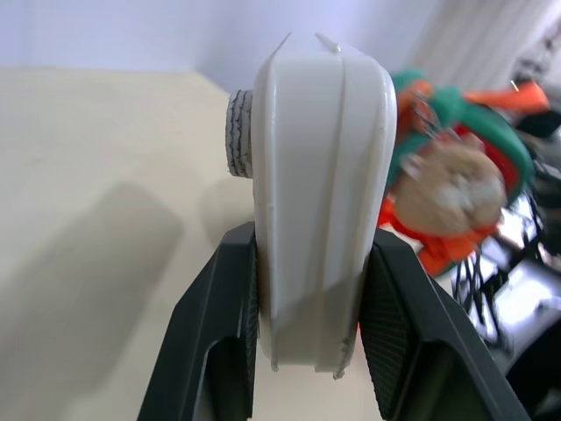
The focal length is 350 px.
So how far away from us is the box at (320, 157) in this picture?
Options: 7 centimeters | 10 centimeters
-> 7 centimeters
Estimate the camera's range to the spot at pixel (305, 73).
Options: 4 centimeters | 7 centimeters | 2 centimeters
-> 7 centimeters
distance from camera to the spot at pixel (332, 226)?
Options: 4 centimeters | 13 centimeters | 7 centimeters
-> 7 centimeters
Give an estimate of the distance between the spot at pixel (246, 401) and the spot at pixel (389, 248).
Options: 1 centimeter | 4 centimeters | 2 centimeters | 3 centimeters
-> 4 centimeters
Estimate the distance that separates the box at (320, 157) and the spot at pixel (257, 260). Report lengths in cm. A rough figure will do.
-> 3 centimeters
